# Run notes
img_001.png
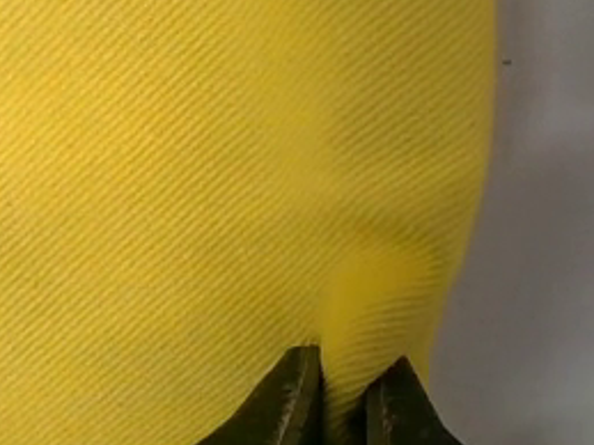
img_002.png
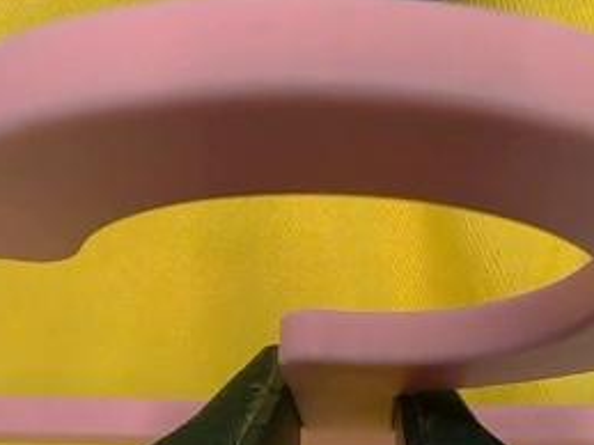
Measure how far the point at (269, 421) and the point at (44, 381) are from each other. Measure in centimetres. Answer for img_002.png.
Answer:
13.8 centimetres.
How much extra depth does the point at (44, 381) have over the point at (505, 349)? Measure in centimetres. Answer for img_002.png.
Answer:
12.1 centimetres.
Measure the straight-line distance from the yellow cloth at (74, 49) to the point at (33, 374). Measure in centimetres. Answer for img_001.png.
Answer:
5.3 centimetres.
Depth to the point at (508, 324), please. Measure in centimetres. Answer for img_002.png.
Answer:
11.4 centimetres.
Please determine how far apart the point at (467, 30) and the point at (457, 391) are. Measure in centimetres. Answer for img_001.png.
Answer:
6.4 centimetres.
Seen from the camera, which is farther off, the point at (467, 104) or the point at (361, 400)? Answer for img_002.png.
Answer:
The point at (361, 400).
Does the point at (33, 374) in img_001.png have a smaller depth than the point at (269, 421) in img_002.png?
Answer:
No.
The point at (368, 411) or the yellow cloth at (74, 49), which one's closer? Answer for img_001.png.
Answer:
The point at (368, 411).
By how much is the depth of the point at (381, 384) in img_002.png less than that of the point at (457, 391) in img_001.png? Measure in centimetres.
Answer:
3.2 centimetres.
